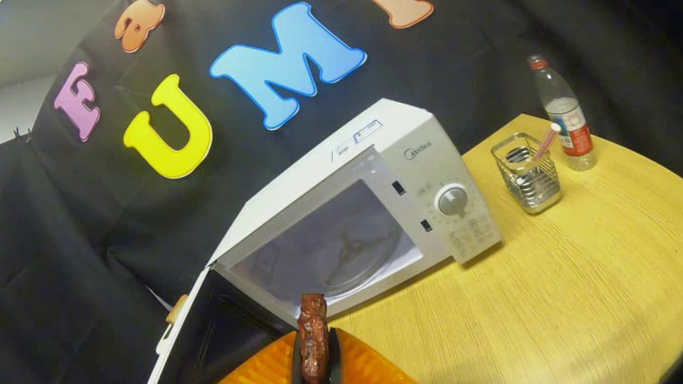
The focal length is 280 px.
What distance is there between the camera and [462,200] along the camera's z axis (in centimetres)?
31.8

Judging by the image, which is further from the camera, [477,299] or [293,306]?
[293,306]

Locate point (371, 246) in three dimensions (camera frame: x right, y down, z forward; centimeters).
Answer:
(5.6, 11.3, 50.6)

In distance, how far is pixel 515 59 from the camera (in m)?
0.609

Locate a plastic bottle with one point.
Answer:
(563, 114)

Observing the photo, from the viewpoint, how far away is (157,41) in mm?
634

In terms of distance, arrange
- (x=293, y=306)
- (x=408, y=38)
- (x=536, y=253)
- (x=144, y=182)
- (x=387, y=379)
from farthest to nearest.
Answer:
(x=144, y=182)
(x=408, y=38)
(x=293, y=306)
(x=536, y=253)
(x=387, y=379)

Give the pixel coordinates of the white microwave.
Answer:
(360, 193)

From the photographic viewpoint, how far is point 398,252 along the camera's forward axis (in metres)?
0.443

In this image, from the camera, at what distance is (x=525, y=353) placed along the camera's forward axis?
210mm

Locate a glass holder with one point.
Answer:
[526, 173]

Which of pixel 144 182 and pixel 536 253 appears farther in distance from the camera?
pixel 144 182

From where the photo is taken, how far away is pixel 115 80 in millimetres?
669

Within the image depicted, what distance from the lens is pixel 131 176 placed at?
0.780 m

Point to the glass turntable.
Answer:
[351,249]

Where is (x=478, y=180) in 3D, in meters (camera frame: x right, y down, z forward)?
(0.275, -0.032, 0.523)

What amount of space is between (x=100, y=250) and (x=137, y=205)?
288 millimetres

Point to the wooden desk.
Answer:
(584, 305)

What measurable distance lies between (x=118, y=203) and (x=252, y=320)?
825 millimetres

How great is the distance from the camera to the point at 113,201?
78.9cm

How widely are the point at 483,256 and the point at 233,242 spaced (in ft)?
1.206

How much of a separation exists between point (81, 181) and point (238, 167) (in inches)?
27.25
